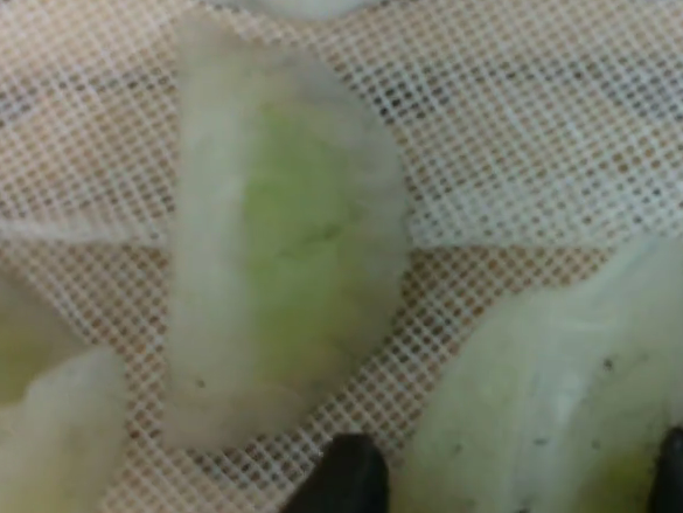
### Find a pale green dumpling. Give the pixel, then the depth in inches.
539,406, 4.1 inches

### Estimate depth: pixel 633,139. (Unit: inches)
4.8 inches

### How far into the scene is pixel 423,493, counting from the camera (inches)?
4.4 inches

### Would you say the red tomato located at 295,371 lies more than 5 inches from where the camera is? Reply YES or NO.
no red tomato in this image

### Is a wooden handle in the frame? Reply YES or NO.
NO

